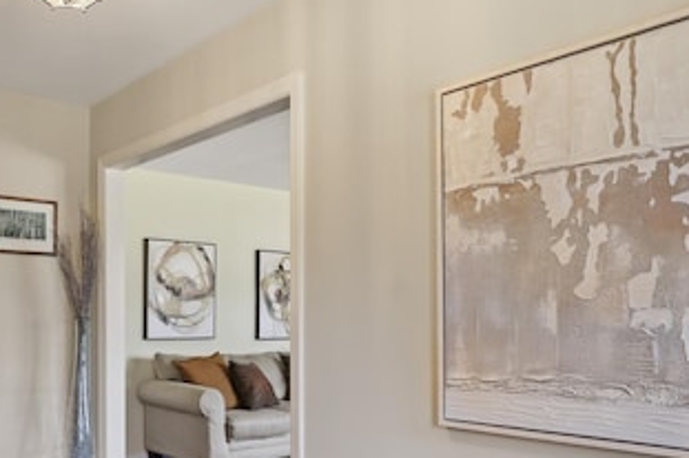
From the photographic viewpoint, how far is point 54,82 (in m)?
3.85

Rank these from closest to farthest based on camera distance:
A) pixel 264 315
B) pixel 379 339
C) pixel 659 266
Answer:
pixel 659 266
pixel 379 339
pixel 264 315

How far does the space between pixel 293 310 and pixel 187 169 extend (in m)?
3.51

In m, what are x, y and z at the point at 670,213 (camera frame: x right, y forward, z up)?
(0.80, 1.84, 0.03)

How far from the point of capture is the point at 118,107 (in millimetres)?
4003

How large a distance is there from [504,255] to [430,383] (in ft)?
1.67

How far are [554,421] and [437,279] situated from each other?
0.57 metres

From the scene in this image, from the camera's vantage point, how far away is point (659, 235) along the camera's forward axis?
185 cm

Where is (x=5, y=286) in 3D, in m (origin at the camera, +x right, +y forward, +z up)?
(-2.00, 3.76, -0.33)

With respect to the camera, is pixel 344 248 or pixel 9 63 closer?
pixel 344 248

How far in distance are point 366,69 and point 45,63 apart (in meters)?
1.93

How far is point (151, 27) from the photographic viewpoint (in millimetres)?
3205

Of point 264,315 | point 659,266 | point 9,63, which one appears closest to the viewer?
point 659,266

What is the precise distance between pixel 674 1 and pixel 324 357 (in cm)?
158

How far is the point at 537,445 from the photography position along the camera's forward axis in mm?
2050

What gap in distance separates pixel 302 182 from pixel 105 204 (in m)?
1.80

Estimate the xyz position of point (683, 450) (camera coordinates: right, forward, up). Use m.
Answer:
(0.83, 1.76, -0.56)

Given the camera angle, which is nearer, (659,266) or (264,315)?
(659,266)

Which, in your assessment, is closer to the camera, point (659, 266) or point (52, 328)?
point (659, 266)

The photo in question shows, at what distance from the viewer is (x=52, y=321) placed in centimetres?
393

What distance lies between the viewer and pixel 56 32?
10.5 feet

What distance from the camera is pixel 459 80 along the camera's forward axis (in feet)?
7.67

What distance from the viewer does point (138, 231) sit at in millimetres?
5884
